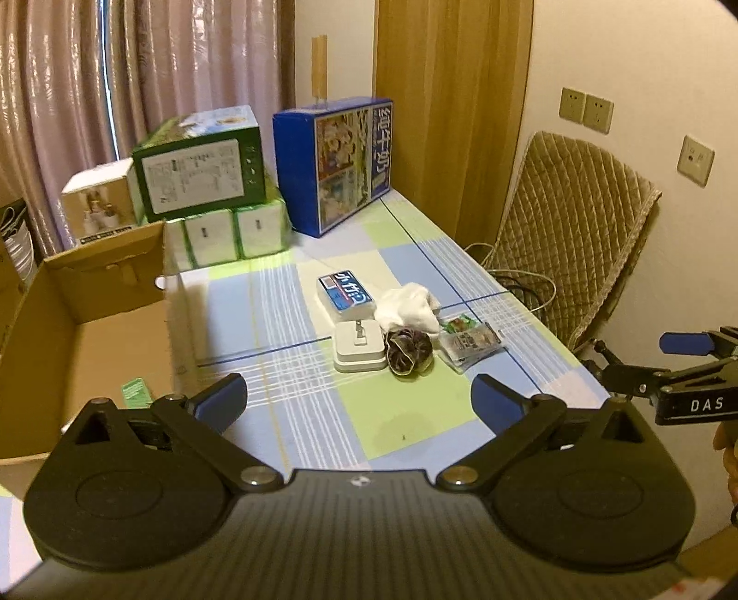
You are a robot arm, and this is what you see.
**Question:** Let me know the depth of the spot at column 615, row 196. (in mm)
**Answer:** It's roughly 616 millimetres from the lens.

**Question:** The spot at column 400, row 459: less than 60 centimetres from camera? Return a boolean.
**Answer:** true

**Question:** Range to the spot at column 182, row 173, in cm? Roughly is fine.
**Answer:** 44 centimetres, roughly.

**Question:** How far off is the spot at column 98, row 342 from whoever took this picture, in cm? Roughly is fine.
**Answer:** 39 centimetres, roughly.

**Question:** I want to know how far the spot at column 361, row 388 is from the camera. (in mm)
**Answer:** 372 millimetres, roughly.

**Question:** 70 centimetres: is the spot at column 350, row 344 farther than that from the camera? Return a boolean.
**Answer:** false

